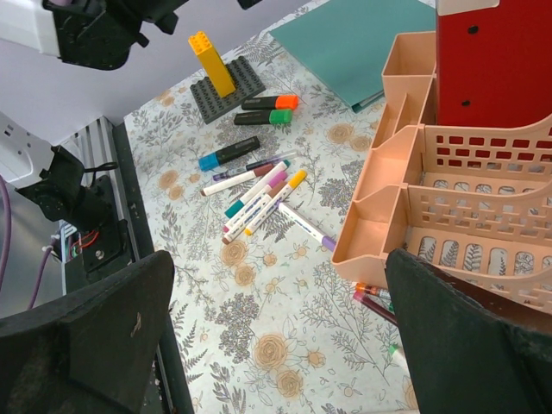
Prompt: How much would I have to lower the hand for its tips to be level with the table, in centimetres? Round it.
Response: 29

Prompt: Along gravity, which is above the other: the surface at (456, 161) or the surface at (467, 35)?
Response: surface at (467, 35)

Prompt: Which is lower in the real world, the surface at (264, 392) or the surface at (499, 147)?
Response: surface at (264, 392)

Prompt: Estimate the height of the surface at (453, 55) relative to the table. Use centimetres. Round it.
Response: 18

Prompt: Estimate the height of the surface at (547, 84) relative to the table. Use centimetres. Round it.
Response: 14

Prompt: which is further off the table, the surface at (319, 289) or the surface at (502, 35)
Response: surface at (502, 35)

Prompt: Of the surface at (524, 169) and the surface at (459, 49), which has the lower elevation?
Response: surface at (524, 169)

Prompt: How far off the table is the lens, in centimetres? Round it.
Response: 42

